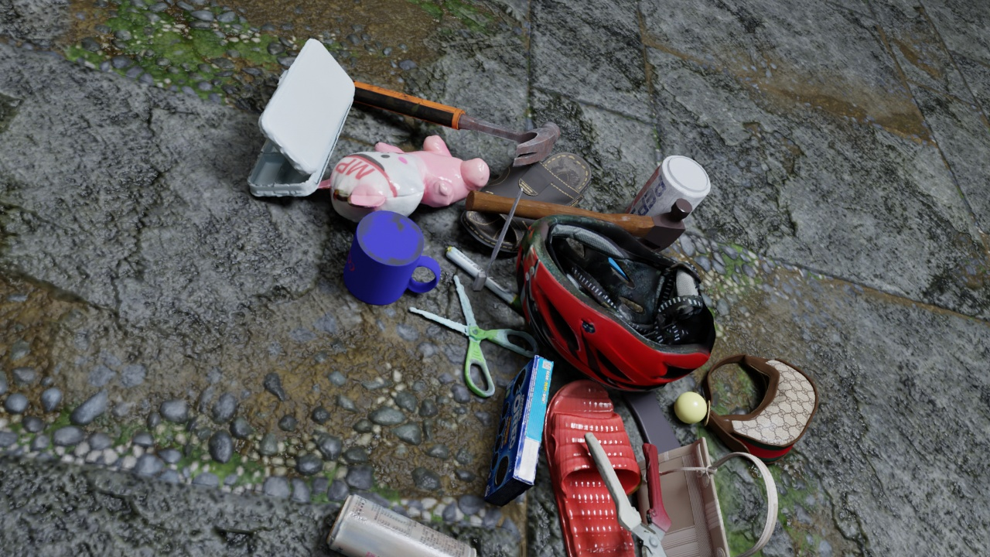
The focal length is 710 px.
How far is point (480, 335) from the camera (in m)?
0.866
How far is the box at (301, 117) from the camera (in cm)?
88.8
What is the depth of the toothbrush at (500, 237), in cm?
85.3
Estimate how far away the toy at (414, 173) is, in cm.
91.8
